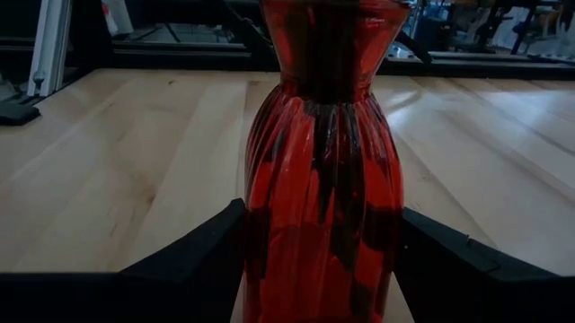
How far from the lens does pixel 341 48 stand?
74 mm

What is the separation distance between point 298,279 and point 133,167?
145 mm

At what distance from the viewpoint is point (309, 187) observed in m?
0.081

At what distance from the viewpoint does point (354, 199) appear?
8.3 centimetres

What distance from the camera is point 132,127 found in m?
0.228

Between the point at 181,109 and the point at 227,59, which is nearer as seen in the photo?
the point at 181,109

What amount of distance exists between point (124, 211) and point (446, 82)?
15.37 inches

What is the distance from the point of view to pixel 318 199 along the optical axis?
0.082 m

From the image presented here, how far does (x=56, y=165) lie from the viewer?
0.594 feet

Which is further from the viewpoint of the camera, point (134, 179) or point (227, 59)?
point (227, 59)

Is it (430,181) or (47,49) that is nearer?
(430,181)

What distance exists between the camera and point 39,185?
0.541ft

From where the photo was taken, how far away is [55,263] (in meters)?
0.123

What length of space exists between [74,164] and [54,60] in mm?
188

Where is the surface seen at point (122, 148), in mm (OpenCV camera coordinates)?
(-117, -10, 201)

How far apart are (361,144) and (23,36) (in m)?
0.497

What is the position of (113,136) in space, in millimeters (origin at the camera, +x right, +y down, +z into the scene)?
(-131, -19, 215)
